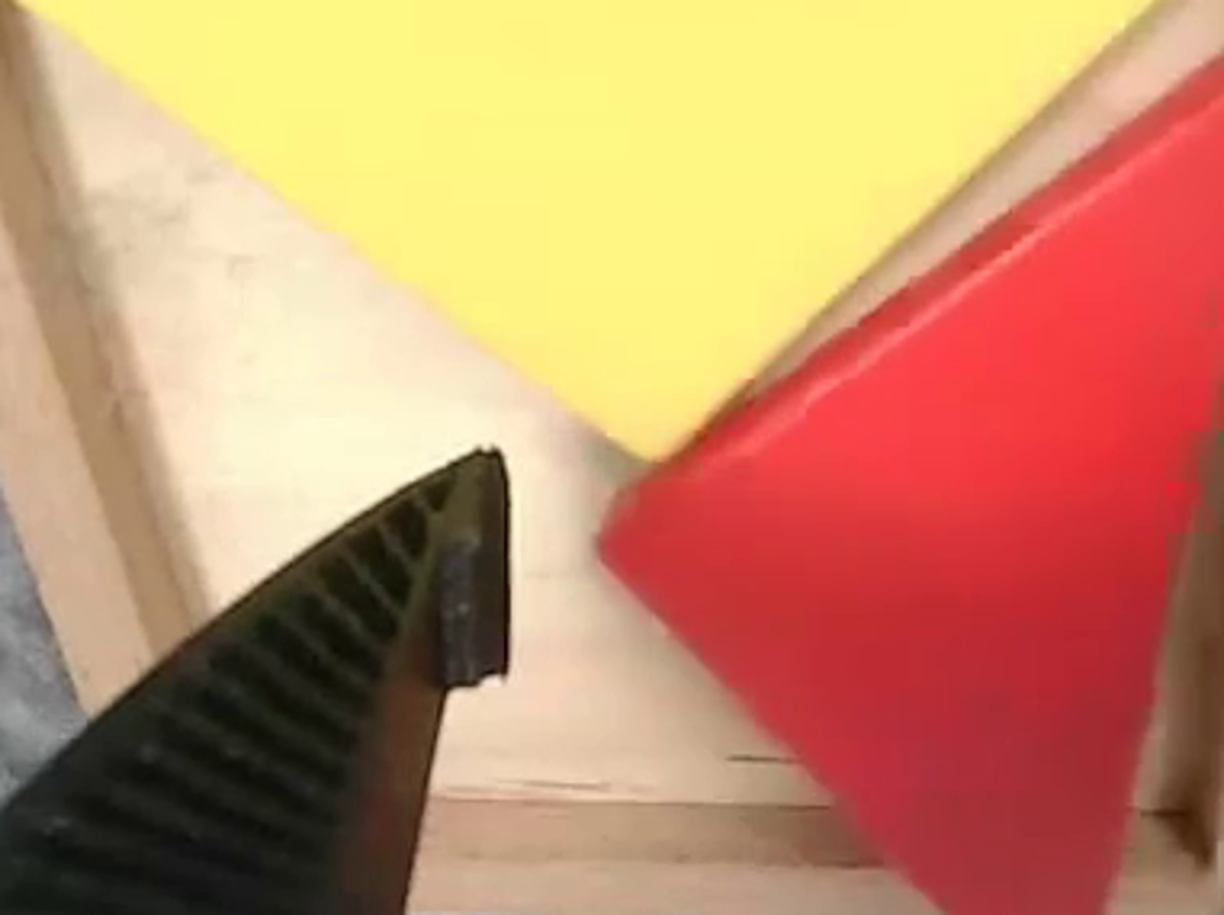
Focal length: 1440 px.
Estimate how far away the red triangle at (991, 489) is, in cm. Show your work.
True span ≈ 4.2 cm
Edge pixels: (711, 427), (1184, 533)
Span in pixels = √((1184 - 711)² + (533 - 427)²) = 485 px
Depth = focal length · true span / span in pixels = 1440 · 4.2 / 485 = 12.5 cm
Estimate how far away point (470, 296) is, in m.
0.123
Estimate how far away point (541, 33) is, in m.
0.112
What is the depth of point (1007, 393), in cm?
12.1
